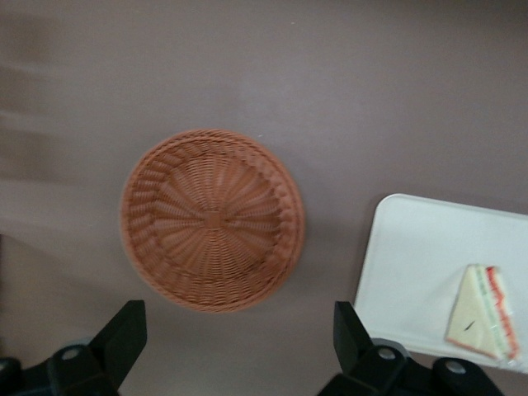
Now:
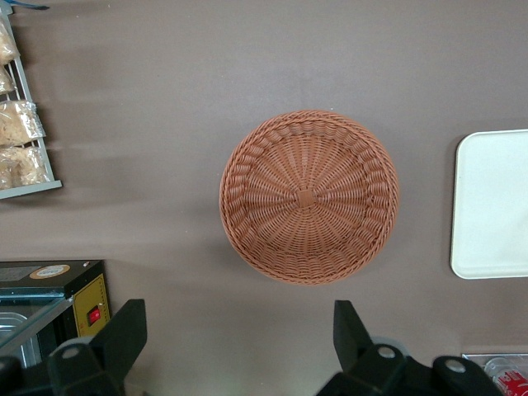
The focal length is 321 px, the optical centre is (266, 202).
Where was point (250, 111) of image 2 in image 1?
[178, 119]
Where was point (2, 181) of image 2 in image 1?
out of view
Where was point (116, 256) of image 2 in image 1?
[16, 234]
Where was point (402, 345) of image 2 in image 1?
[287, 395]
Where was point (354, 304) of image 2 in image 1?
[246, 340]
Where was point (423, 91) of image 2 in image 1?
[354, 140]
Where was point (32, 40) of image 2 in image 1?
out of view
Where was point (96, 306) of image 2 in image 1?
out of view
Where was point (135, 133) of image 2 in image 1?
[61, 113]
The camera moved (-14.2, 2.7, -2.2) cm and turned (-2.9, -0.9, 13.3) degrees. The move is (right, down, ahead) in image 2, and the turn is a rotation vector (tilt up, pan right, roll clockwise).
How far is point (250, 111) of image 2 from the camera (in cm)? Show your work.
Same point in image 1: (178, 119)
Lens distortion: small
Corrected for the turn = (178, 119) rotated by (2.9, 0.9, -13.3) degrees = (164, 124)
Parallax in x = 164 - 250 = -86 px
Pixels from centre = 164 - 266 = -102 px
Depth = (focal length × move right - pixels from centre × move ahead) / parallax = (321 × (-14.2) - (-102) × (-2.2)) / (-86) = (-4558.2 - 224.4) / (-86) = -4782.6 / (-86) = 55.6 cm
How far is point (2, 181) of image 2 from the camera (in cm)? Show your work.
Same point in image 1: out of view, so can't triangulate
Estimated depth ≈ 53.4 cm
